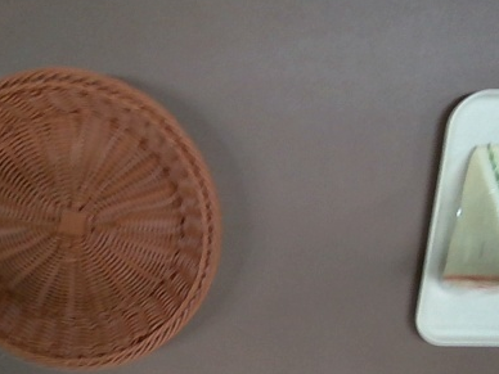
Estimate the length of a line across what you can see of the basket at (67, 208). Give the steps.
Actual size ≈ 28.9 cm
Edges: (68, 68), (68, 368)
Size in the image = 368 - 68 = 300 px
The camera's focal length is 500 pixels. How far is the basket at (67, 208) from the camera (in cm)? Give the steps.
Distance = focal length × actual size / size in the image = 500 × 28.9 / 300 = 48.2 cm
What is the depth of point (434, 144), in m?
0.49
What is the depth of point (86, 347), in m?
0.52
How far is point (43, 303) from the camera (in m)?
0.54
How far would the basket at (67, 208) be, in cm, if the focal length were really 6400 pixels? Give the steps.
Distance = focal length × actual size / size in the image = 6400 × 28.9 / 300 = 616.5 cm
